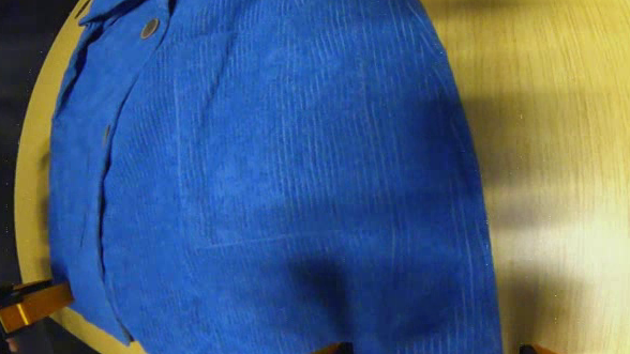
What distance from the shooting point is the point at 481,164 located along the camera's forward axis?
13.5cm

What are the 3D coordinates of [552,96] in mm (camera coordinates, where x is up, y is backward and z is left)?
(46, -123, -102)

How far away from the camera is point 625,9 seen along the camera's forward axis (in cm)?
10.6

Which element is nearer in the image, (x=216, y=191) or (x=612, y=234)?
(x=612, y=234)

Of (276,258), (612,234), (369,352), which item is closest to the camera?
(612,234)

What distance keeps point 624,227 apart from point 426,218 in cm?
9.1

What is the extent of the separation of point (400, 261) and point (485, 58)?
0.380 ft

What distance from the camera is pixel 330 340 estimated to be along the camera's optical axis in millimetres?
149

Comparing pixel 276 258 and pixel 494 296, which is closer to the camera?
pixel 494 296

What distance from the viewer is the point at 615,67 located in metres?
0.11

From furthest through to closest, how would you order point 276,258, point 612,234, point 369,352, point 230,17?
1. point 230,17
2. point 276,258
3. point 369,352
4. point 612,234

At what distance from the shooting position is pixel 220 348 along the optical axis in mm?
181

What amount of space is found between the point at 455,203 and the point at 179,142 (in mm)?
171

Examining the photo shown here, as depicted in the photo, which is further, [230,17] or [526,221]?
[230,17]

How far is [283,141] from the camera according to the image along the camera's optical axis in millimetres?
171

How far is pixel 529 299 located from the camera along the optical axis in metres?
0.12

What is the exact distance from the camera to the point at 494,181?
0.13 m

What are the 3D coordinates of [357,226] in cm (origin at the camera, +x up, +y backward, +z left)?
(-2.5, -14.9, -1.8)

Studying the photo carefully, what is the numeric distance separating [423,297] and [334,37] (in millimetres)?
150

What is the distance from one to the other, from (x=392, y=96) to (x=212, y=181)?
0.364ft

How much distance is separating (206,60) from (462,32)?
154mm

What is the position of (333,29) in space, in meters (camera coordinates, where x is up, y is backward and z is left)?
(0.089, -0.167, -0.004)

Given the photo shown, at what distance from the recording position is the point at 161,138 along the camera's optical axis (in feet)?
0.71
